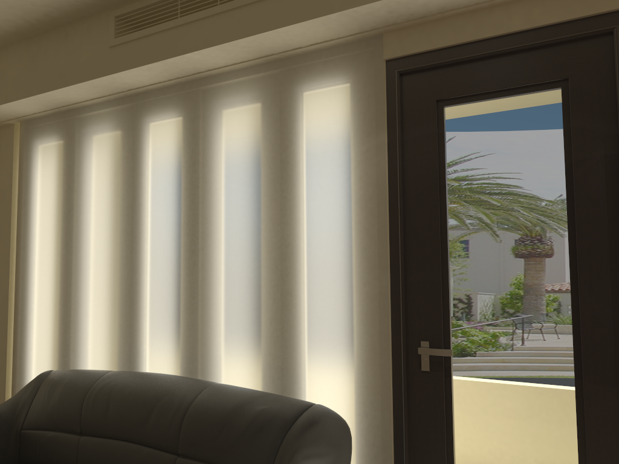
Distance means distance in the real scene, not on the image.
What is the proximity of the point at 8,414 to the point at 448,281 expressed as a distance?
260 cm

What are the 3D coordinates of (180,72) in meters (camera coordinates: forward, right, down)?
(3.05, -0.73, -0.91)

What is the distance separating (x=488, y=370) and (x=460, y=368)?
0.39ft

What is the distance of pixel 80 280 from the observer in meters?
3.52

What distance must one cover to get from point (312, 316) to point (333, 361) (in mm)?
239

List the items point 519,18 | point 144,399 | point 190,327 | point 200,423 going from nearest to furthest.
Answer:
point 519,18 → point 200,423 → point 144,399 → point 190,327

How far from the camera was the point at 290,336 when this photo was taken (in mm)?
2707

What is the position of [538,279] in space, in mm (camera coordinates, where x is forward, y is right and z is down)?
(2221, 951, 197)

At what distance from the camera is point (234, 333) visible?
2.88m

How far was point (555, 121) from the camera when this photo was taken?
2227mm

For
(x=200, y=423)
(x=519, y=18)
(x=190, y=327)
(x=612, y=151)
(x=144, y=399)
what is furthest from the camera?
(x=190, y=327)

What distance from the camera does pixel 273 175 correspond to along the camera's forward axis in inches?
111

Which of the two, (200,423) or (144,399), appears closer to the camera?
(200,423)

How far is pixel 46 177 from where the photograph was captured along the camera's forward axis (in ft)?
12.4

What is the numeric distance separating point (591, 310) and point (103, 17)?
298cm

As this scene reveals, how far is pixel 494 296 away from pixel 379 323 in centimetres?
52

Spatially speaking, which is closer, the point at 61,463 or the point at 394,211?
the point at 394,211

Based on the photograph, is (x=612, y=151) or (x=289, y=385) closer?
(x=612, y=151)

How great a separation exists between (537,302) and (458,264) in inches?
14.2

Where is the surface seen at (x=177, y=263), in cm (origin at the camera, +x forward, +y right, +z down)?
(311, -77, 18)

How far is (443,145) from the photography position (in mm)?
2435

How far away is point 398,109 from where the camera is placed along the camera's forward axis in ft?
8.24

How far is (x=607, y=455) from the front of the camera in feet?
6.68
